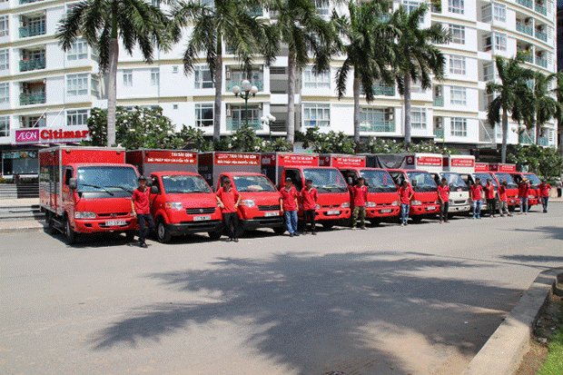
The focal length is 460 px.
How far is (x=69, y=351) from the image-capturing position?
4.54 m

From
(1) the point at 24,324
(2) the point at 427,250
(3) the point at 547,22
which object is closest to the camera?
(1) the point at 24,324

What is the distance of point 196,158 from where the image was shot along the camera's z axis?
1539cm

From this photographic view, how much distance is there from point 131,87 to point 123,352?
3779 cm

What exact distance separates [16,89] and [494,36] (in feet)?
159

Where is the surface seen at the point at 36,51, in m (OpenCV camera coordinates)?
(-23.01, -12.81, 43.19)

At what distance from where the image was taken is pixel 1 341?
15.8 feet

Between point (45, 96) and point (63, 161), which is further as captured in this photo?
point (45, 96)

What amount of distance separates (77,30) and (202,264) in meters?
16.7

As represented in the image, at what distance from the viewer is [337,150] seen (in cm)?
2802

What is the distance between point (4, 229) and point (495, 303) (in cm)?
1447

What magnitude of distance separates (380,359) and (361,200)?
1166 cm

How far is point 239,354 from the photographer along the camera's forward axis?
14.7 feet

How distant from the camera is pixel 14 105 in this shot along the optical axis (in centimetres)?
4262

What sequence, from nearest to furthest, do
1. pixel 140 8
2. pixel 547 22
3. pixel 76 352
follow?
1. pixel 76 352
2. pixel 140 8
3. pixel 547 22

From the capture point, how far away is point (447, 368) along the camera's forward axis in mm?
4188

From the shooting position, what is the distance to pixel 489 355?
393 centimetres

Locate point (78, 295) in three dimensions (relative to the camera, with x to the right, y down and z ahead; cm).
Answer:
(-297, 158, 672)

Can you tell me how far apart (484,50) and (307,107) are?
2506 cm

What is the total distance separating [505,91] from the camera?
3841 centimetres

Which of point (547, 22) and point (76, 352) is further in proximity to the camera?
point (547, 22)

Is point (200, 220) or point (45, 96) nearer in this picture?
point (200, 220)

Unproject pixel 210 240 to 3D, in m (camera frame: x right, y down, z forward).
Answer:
(-2.06, 1.52, 13.27)
